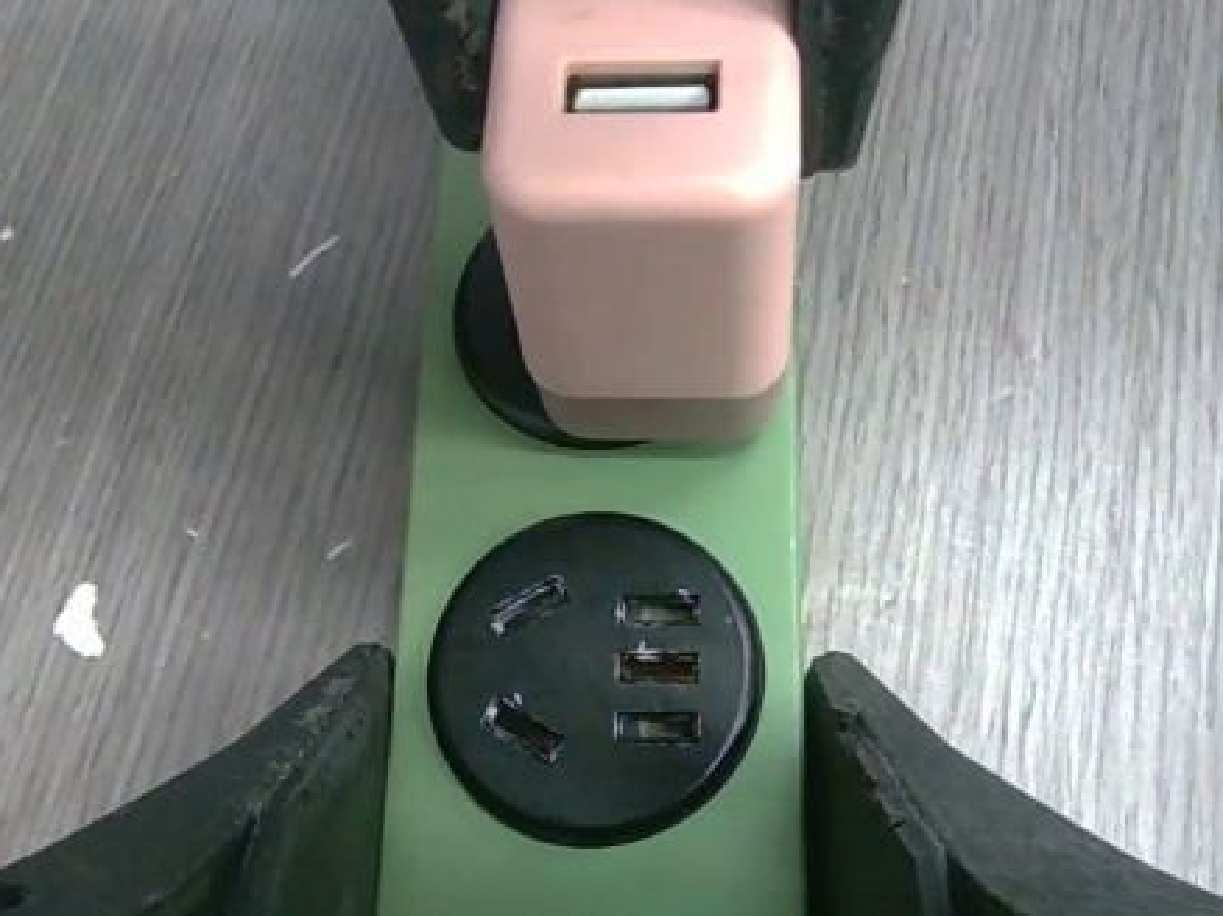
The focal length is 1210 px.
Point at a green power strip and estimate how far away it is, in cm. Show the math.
Position in the image: (688, 895)
Endpoints: (397, 677), (799, 677)
Size in the image = 799 - 397 = 402 px
True size ≈ 4.3 cm
Distance = focal length · true size / size in the image = 1210 · 4.3 / 402 = 12.9 cm
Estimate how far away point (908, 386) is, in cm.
17.4
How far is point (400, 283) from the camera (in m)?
0.18
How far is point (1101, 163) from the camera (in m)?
0.18
